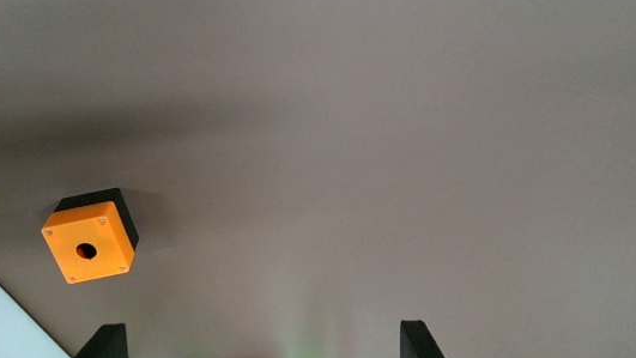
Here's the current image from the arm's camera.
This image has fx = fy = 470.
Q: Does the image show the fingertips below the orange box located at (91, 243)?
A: Yes.
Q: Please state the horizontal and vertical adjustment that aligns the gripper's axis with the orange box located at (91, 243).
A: Left 21.0 cm; down 7.1 cm.
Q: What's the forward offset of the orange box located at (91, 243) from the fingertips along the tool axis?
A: 34.0 cm.
